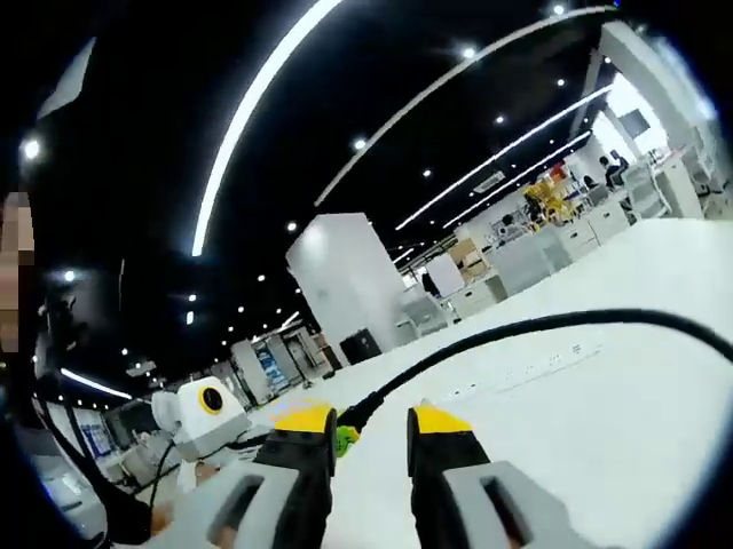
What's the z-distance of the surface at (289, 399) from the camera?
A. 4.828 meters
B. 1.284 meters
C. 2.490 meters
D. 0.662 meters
B

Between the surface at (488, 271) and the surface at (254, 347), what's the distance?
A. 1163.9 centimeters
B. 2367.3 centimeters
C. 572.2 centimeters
C

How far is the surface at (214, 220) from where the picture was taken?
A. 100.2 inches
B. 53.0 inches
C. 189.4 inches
A

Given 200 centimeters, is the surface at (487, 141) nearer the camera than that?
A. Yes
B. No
B

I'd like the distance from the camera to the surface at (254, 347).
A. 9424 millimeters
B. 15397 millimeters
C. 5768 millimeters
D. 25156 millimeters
C

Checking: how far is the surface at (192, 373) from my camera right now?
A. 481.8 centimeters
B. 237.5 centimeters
A

